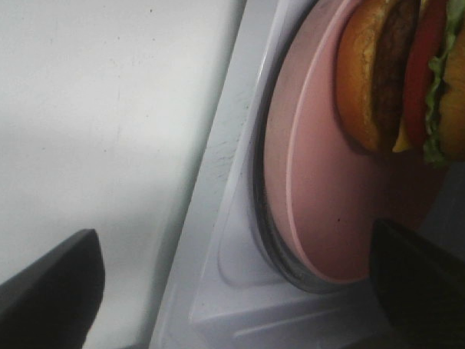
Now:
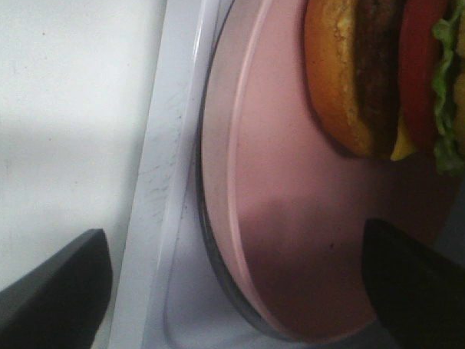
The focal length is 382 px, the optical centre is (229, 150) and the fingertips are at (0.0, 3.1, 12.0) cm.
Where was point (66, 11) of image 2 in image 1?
[170, 24]
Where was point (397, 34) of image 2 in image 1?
[405, 63]
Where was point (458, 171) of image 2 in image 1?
[438, 163]
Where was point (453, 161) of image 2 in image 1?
[435, 156]
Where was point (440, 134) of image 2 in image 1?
[428, 134]
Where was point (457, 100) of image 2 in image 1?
[441, 111]
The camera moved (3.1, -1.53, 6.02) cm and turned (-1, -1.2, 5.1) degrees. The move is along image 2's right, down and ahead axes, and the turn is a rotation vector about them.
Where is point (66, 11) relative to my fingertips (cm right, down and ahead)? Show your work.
Same point in image 1: (170, 24)
Lens distortion: small
Without the rotation = (170, 24) rotated by (1, 1.2, -5.1) degrees = (167, 22)
Parallax in x = 167 − 66 = 101 px
Pixels from centre = 167 − 229 = -62 px
Depth = (focal length × move right − pixels from centre × move ahead) ÷ parallax = (382 × 3.1 − (-62) × 6.02) ÷ 101 = (1184.2 − (-373.24)) ÷ 101 = 1557.44 ÷ 101 = 15.4 cm
Right of the camera = (x − centre x) × depth ÷ focal length = (66 − 229) × 15.4 ÷ 382 = -6.6 cm
Down from the camera = (y − centre y) × depth ÷ focal length = (11 − 150) × 15.4 ÷ 382 = -5.6 cm
From the fingertips = (right, down, depth) − fingertips = (-6.6, -5.6, 15.4) − (0.0, 3.1, 12.0) = (-6.6, -8.7, 3.4) cm
Would the fingertips close on that exact spot? no
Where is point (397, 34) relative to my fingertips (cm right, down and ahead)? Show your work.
Same point in image 1: (405, 63)
Lens distortion: small, but the shift is too small to rely on once the turn is undone
Depth by eye ≈ 13.9 cm
Right of the camera = (x − centre x) × depth ÷ focal length = (397 − 229) × 13.9 ÷ 382 = 6.1 cm
Down from the camera = (y − centre y) × depth ÷ focal length = (34 − 150) × 13.9 ÷ 382 = -4.2 cm
From the fingertips = (right, down, depth) − fingertips = (6.1, -4.2, 13.9) − (0.0, 3.1, 12.0) = (6.1, -7.3, 1.9) cm
Would the fingertips close on that exact spot? no
